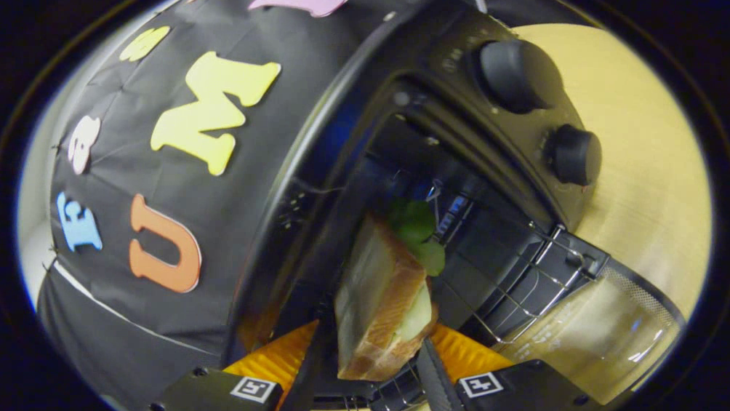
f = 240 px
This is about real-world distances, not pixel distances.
Please estimate how far the point at 273,168 lies from the point at 207,102.
12.0 inches
Please estimate how far the point at 206,255 lies from the point at 227,296.
6.2 inches
Please estimate how far the point at 314,92 lies from the point at 233,108.
8.3 inches
More than 11 inches between the camera and the point at 227,296? Answer yes or no.
yes
depth of the point at 314,92
19.6 inches
What is the depth value of the point at 233,108?
19.2 inches
